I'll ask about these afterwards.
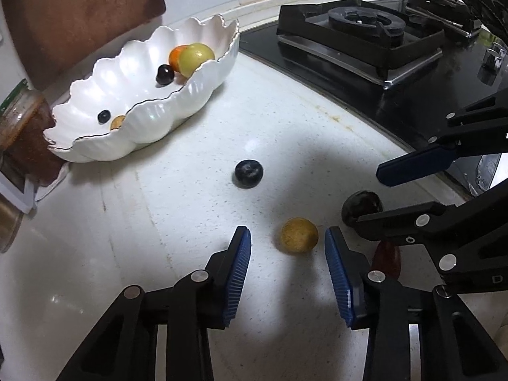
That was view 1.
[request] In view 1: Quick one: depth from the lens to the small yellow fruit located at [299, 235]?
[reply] Approx. 13.6 centimeters
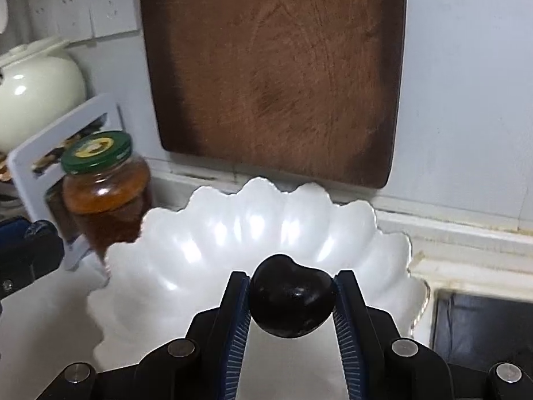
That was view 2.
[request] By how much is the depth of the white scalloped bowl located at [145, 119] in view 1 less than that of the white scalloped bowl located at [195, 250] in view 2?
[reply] 20.6 centimeters
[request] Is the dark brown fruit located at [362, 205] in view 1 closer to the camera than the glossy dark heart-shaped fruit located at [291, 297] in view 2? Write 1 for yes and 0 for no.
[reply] 0
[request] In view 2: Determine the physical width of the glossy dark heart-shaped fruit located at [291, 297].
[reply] Approx. 2.9 centimeters
